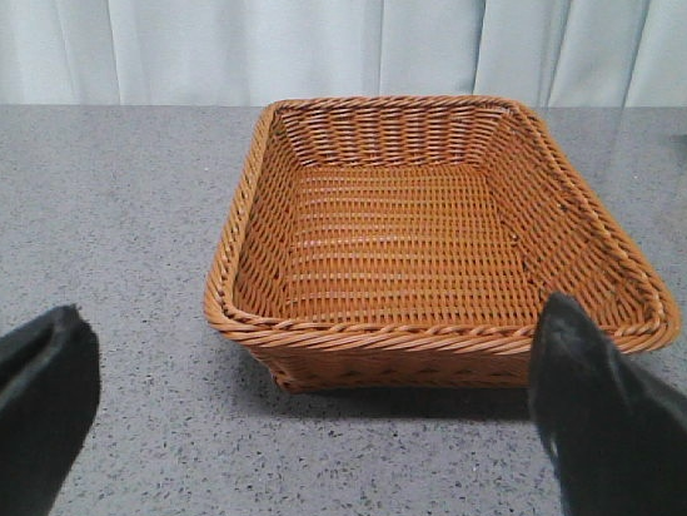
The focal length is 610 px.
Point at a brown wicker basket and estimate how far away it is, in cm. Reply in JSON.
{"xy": [403, 231], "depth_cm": 47.9}
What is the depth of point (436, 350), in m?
0.288
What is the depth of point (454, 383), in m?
0.339
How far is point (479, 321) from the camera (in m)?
0.384
